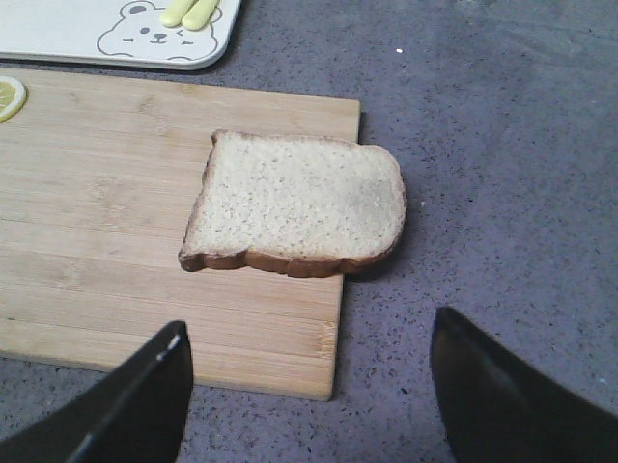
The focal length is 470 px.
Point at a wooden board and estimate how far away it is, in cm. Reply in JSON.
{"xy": [117, 222], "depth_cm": 32.4}
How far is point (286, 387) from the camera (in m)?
0.261
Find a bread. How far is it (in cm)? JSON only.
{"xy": [297, 203], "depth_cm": 31.2}
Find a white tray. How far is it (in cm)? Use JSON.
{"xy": [78, 29], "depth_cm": 47.3}
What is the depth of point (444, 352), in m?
0.104
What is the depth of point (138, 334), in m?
0.279
